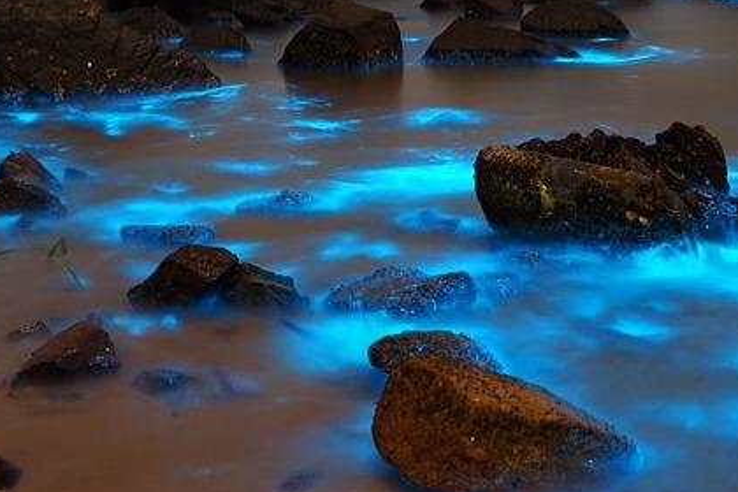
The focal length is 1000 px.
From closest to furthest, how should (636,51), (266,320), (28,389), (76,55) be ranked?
1. (28,389)
2. (266,320)
3. (76,55)
4. (636,51)

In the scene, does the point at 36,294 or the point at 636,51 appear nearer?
the point at 36,294

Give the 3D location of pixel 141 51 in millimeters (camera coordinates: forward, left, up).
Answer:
(7461, 1737, 1480)

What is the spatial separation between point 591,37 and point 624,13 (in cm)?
439

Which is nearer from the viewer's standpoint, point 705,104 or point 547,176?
point 547,176

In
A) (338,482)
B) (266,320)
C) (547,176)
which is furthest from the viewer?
(547,176)

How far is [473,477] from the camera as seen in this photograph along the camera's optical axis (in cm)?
189

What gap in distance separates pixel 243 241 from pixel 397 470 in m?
1.75

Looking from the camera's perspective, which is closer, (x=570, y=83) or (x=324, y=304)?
(x=324, y=304)

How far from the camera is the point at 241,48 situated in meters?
10.5

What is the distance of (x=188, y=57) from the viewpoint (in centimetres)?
776

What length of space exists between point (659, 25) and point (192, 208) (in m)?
9.98

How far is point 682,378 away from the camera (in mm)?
2435

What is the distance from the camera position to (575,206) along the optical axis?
3.33 meters

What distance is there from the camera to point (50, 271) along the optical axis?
10.5 feet

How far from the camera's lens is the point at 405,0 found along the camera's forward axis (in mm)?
19198

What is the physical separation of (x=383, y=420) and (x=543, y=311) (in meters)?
0.97

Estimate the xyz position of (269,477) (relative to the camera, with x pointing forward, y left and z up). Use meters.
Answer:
(1.97, 0.19, -0.45)

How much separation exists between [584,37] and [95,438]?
948cm

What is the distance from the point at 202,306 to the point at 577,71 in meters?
6.25

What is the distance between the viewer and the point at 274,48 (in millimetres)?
10950

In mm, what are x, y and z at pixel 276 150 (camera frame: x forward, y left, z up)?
(5367, 501, 520)

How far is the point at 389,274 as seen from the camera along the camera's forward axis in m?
3.02
